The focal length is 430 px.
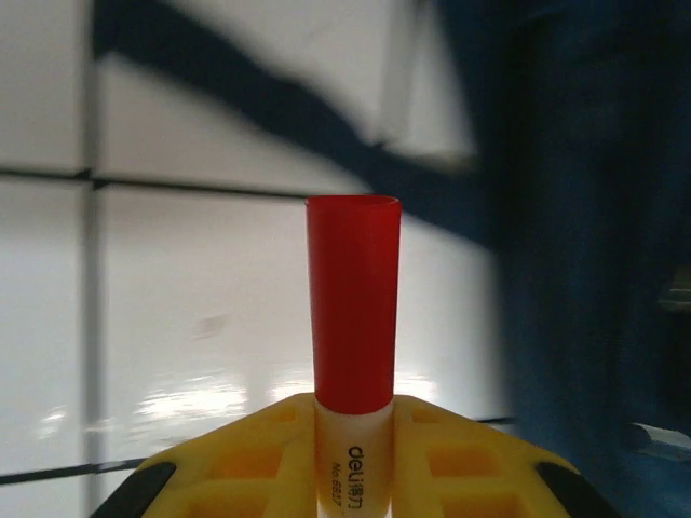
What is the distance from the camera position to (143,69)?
12.9cm

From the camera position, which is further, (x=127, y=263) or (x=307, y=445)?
(x=127, y=263)

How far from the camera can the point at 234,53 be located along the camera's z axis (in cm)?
13.6

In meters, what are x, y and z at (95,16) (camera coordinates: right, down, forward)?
(-0.072, -0.071, 0.122)

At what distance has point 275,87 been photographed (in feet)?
0.469

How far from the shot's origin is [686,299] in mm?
136

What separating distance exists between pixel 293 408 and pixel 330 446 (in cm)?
1.0

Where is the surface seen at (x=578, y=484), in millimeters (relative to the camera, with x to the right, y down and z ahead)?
(33, 31, 59)

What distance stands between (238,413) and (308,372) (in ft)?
0.101

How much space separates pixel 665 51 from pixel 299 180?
0.122 meters

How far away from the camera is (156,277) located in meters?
0.143

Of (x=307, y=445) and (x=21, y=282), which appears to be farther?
(x=21, y=282)

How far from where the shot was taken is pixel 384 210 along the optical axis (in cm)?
6.8

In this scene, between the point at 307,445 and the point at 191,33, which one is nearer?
the point at 307,445

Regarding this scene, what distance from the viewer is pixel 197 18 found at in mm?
131

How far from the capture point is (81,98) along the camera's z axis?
125 millimetres

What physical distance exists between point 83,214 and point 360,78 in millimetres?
103

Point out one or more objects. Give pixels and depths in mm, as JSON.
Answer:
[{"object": "backpack", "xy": [588, 269], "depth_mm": 158}]
